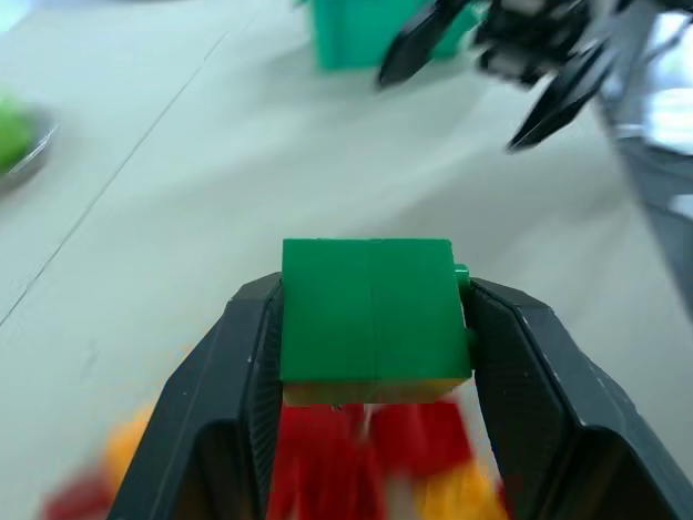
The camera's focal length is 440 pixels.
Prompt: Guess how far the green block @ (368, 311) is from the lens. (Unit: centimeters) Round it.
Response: Somewhere near 9 cm.

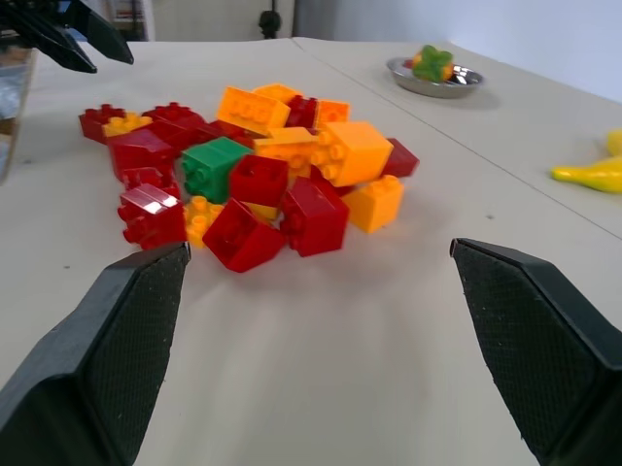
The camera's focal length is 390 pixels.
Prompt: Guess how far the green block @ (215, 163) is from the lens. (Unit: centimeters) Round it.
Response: Somewhere near 25 cm.

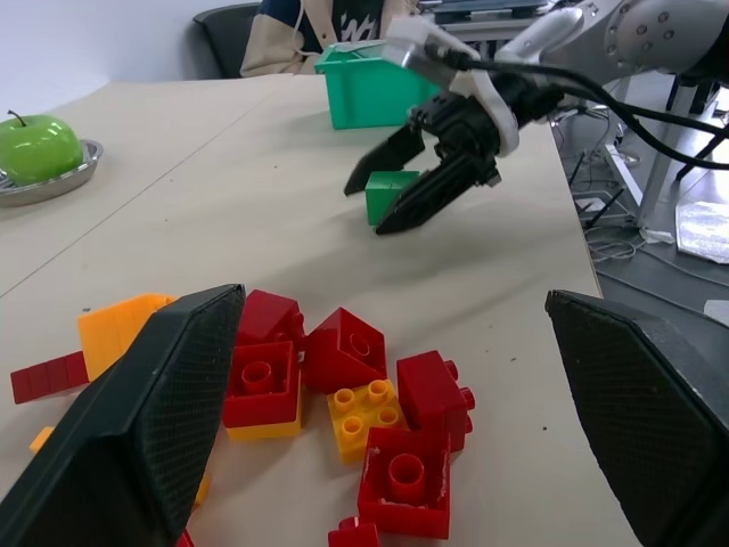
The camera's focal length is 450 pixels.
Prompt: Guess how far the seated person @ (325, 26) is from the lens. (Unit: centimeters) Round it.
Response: Somewhere near 104 cm.

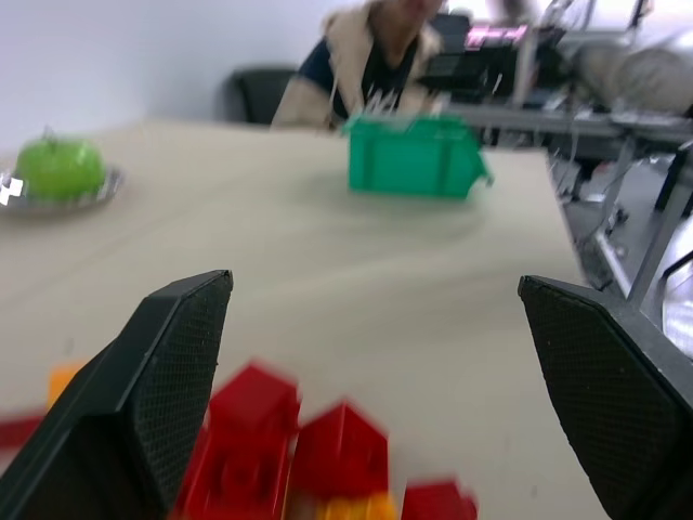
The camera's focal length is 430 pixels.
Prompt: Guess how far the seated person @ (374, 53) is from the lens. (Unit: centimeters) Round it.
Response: Somewhere near 93 cm.

